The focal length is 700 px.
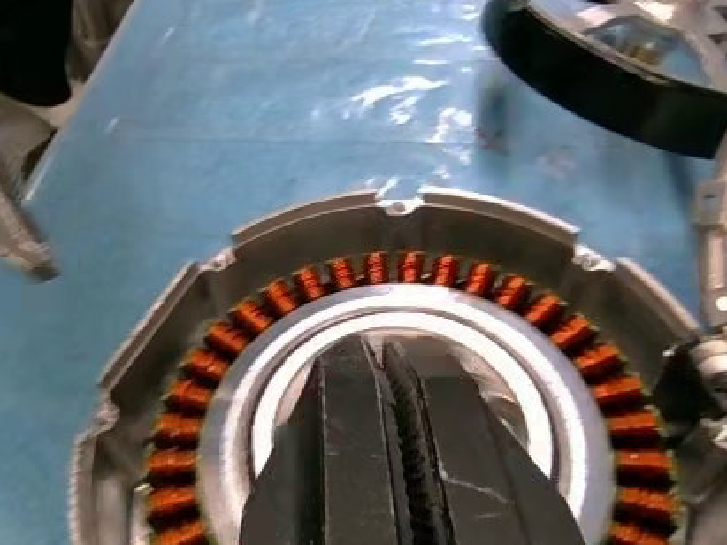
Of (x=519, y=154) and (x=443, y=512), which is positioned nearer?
(x=443, y=512)

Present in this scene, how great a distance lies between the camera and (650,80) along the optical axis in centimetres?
16.1

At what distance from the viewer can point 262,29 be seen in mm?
228

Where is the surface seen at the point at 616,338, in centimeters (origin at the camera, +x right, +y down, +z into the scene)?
(4.1, 1.1, 12.0)

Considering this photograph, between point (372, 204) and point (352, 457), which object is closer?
point (352, 457)

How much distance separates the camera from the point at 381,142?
0.19 meters

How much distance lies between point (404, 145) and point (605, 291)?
0.276 feet

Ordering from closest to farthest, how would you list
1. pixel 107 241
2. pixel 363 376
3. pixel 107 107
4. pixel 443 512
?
1. pixel 443 512
2. pixel 363 376
3. pixel 107 241
4. pixel 107 107

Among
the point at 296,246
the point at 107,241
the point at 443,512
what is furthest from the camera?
the point at 107,241

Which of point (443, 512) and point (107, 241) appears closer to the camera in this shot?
point (443, 512)

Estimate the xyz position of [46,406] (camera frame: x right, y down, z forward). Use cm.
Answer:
(-6.5, 2.7, 13.8)

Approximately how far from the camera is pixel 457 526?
62mm

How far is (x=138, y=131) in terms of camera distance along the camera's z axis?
0.640ft

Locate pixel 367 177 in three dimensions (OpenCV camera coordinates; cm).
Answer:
(0.1, -2.4, 18.1)

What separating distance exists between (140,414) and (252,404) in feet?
0.07

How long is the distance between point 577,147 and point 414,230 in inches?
3.31

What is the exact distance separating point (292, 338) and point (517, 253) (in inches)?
1.57

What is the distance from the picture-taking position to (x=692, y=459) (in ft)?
0.35

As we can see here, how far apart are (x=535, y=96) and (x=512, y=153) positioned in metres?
0.03

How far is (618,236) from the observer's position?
16.9 centimetres

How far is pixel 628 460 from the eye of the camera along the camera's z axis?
0.329 feet

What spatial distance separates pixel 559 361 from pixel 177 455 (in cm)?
5.9

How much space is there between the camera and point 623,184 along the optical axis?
180 mm
